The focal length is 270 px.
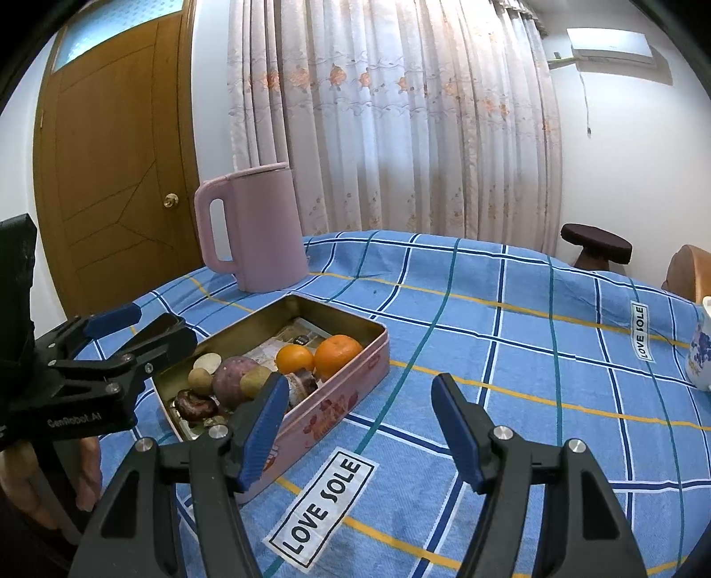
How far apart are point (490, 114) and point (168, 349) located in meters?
1.844

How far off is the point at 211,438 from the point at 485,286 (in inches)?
14.82

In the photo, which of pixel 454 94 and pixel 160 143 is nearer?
pixel 160 143

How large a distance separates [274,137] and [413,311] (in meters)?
0.892

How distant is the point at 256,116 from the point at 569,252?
2465 millimetres

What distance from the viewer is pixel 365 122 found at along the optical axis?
3.261 ft

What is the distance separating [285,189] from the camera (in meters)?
0.415

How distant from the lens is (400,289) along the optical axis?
0.406m

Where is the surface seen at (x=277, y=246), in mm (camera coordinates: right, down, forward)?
(-136, -100, 435)

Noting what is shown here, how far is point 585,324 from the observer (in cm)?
27.3

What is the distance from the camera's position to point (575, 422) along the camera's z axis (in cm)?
16.5

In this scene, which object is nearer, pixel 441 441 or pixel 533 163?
pixel 441 441

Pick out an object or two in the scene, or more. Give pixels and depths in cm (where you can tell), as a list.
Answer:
- pink metal tin (356,378): 21.5 cm
- large purple passion fruit (233,378): 20.4 cm
- pink kettle (253,226): 41.0 cm
- stool (596,244)

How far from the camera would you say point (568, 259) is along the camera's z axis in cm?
185.5

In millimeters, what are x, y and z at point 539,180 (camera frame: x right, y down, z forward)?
(1377, -955, 1575)

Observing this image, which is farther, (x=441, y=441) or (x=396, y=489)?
(x=441, y=441)

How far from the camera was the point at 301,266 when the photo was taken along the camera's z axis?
48.5 cm

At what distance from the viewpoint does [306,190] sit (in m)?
1.011
